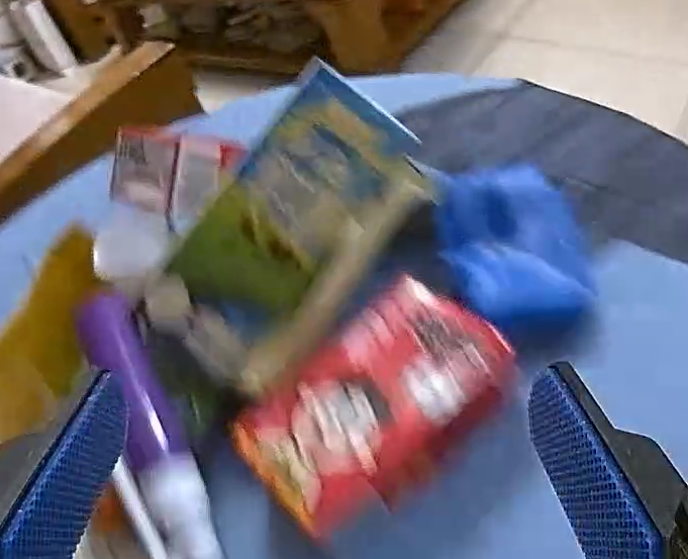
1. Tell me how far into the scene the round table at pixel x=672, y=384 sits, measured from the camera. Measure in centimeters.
19.9 cm
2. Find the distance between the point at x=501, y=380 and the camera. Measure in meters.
0.204 m
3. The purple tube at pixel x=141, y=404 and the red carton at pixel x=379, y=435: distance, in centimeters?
9.0 cm
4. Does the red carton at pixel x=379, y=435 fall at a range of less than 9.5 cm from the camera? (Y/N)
N
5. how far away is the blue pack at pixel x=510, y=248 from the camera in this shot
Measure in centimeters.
24.5 cm
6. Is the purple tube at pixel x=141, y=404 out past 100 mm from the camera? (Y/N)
Y
